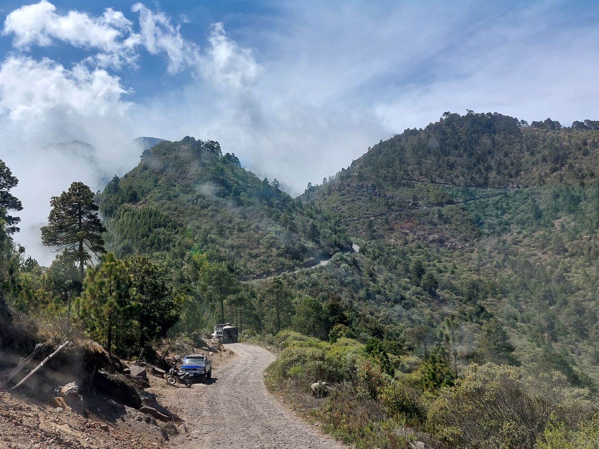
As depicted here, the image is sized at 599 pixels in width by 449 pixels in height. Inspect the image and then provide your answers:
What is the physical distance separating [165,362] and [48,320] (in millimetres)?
13108

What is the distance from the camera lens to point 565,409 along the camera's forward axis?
8950 millimetres

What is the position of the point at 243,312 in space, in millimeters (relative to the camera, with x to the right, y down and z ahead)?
(-8436, 12805, 70349)

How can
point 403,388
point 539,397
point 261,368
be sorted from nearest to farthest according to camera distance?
1. point 539,397
2. point 403,388
3. point 261,368

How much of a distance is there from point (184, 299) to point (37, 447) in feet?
116

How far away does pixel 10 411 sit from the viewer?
9.41 m

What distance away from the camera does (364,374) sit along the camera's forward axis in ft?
57.0

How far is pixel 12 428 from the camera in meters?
8.74

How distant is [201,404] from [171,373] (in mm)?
5736

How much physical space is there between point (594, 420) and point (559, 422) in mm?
1544

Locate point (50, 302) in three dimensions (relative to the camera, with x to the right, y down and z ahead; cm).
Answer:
(-1158, 365, 2138)

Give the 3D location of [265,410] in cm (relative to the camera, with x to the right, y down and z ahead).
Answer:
(-135, 700, 1832)

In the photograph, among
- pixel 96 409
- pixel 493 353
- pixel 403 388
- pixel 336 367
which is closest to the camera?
pixel 96 409

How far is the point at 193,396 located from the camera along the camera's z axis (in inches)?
844

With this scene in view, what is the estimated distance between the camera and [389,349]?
2066 inches

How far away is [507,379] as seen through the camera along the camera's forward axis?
10.3 m

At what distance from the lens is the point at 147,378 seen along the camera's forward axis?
2106 centimetres

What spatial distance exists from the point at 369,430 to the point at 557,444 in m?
5.91

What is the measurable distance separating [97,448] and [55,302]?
14.7m

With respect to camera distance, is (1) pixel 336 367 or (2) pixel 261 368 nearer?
(1) pixel 336 367

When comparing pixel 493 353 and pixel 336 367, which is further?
pixel 493 353

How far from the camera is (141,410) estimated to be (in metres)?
14.7

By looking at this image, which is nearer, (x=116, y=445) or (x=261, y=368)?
(x=116, y=445)
